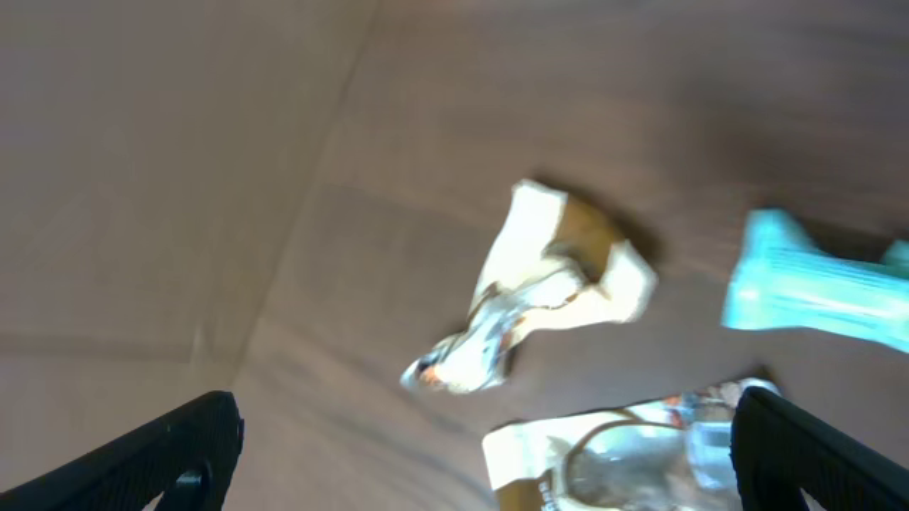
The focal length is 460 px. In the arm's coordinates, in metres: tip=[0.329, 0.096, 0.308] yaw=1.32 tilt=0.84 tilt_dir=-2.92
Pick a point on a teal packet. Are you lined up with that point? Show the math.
Teal packet: pixel (797, 288)
Going straight down, the gripper lands at: (633, 392)
Offset right in the picture ≈ 0.112 m
Offset up in the picture ≈ 0.068 m
Picture right, in the arm's axes = (cos(yaw), sin(yaw)) = (cos(1.32), sin(1.32)) = (0.248, 0.969)
Picture up, in the arm's axes = (-sin(yaw), cos(yaw)) = (-0.969, 0.248)
Move = offset right · picture right + offset up · picture up = 0.112 · (0.248, 0.969) + 0.068 · (-0.969, 0.248) = (-0.038, 0.125) m
Target = tip + move = (0.329, 0.096) + (-0.038, 0.125) = (0.291, 0.221) m
Distance to move = √((-0.038)² + 0.125²) = 0.131 m
Lined up (within 0.02 m)? 0.131 ≥ 0.02, so no
